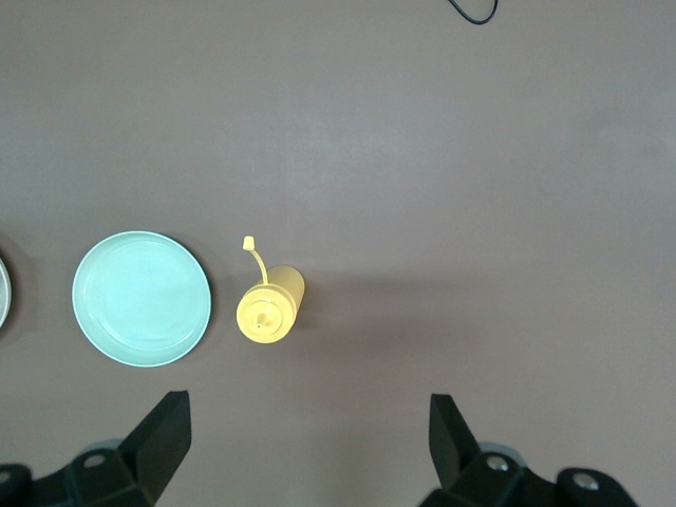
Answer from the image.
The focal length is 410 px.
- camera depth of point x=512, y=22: 55.7 centimeters
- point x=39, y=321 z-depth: 60.9 centimeters
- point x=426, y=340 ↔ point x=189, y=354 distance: 35.6 centimeters
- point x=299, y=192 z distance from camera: 58.4 centimeters
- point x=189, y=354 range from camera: 61.4 centimeters
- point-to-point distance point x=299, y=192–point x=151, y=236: 21.7 centimeters
